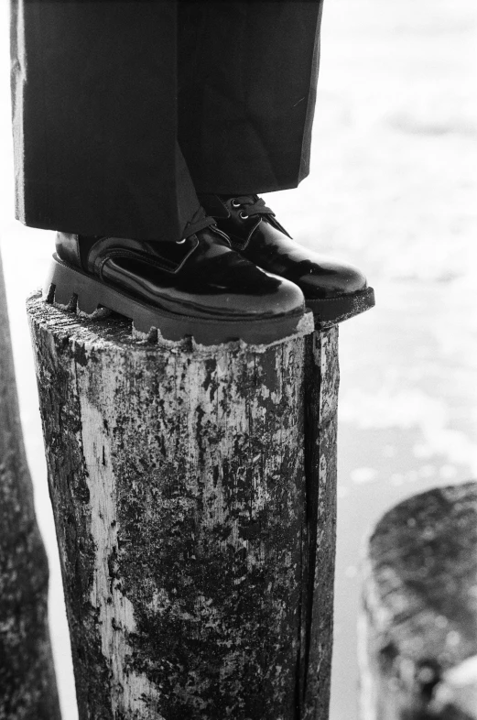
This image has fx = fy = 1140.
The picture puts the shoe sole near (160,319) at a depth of 1.128 metres.
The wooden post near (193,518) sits 1.115 metres from the camera.
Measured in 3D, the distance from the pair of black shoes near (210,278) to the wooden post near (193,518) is 0.239 metres.
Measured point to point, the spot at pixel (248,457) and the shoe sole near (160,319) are 0.161 metres apart.
